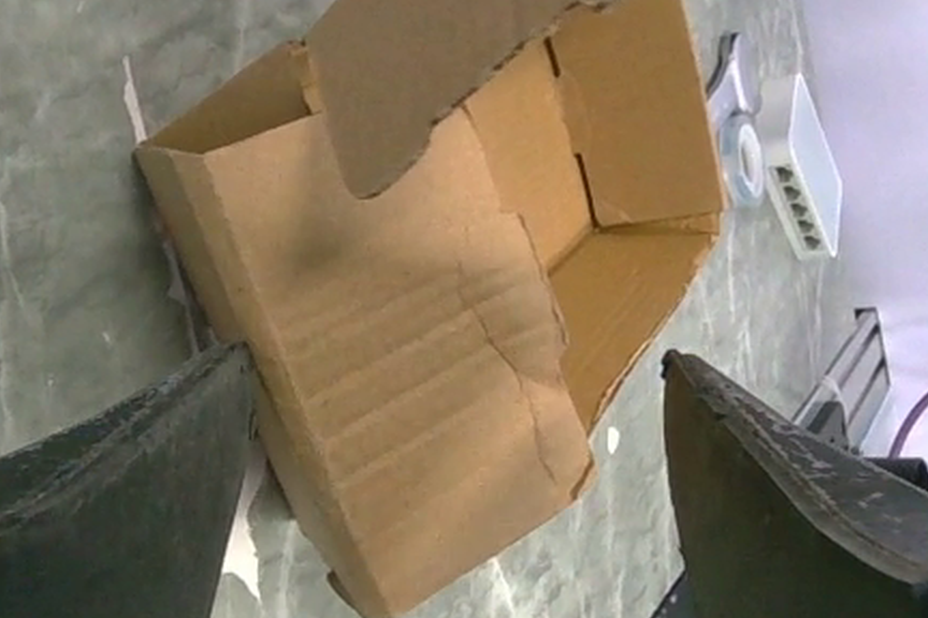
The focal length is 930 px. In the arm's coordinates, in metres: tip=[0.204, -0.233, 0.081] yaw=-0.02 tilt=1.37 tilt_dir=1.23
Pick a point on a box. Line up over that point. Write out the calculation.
Box: pixel (437, 187)
Spot straight below the gripper: (376, 374)
Offset right in the image ≈ 0.002 m
Offset up in the image ≈ 0.032 m
Image right, in the arm's axes = (cos(yaw), sin(yaw)) = (cos(-0.02), sin(-0.02)) = (1.000, -0.020)
Image up, in the arm's axes = (-sin(yaw), cos(yaw)) = (0.020, 1.000)
Move = offset right * image right + offset up * image up = 0.002 * (1.000, -0.020) + 0.032 * (0.020, 1.000) = (0.003, 0.032) m
New position = tip + move = (0.204, -0.233) + (0.003, 0.032) = (0.207, -0.201) m
Length of the move = sqrt(0.003^2 + 0.032^2) = 0.032 m
Lined up before moving (within 0.02 m)? 0.032 >= 0.02, so no
